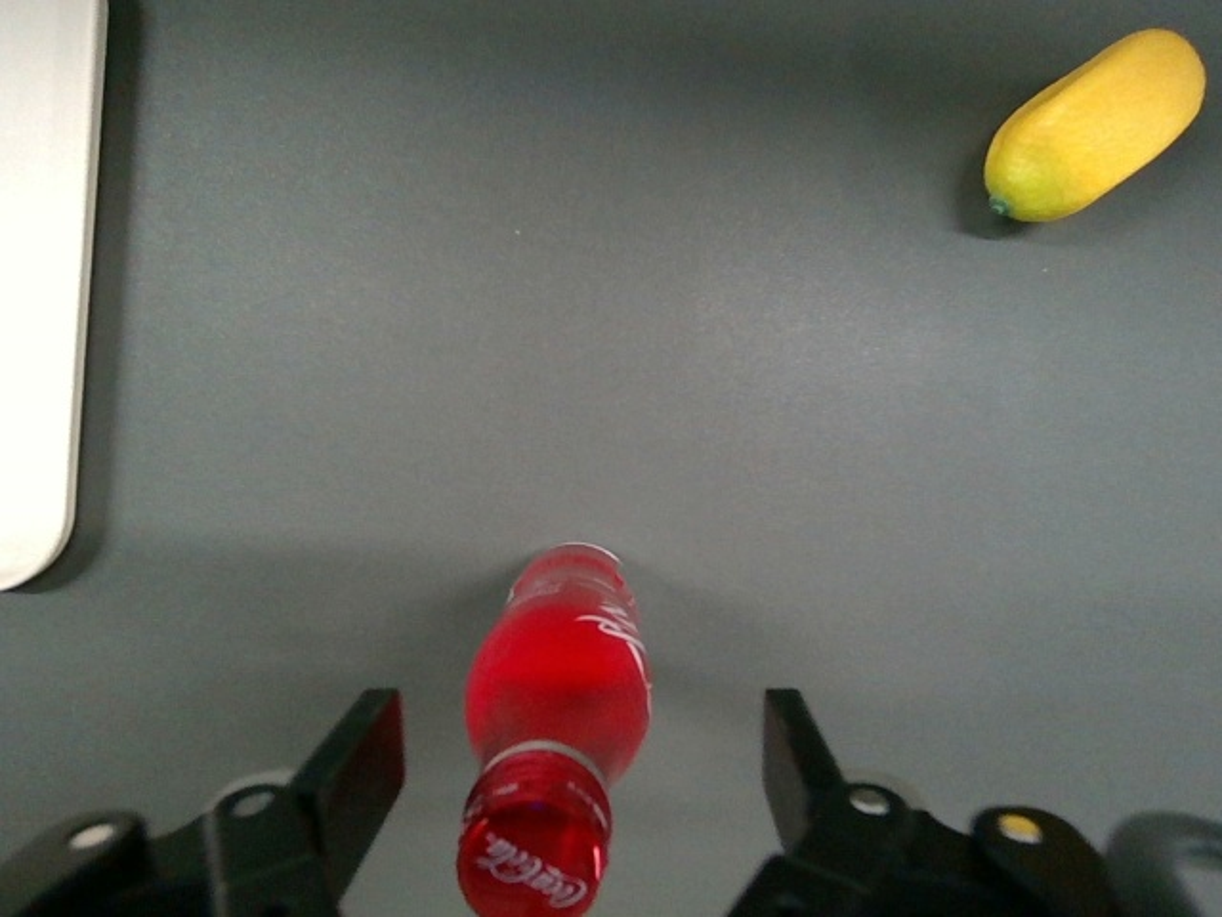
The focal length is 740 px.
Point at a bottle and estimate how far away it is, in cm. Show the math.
Position in the image: (558, 682)
Edges: (468, 727), (643, 736)
Size in pixels = sqrt((643 - 468)**2 + (736 - 727)**2) = 175 px
Actual size ~ 4.5 cm
Depth = focal length * actual size / size in pixels = 740 * 4.5 / 175 = 19.0 cm
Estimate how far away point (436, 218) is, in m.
0.301
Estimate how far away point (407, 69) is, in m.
0.297
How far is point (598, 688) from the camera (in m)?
0.180
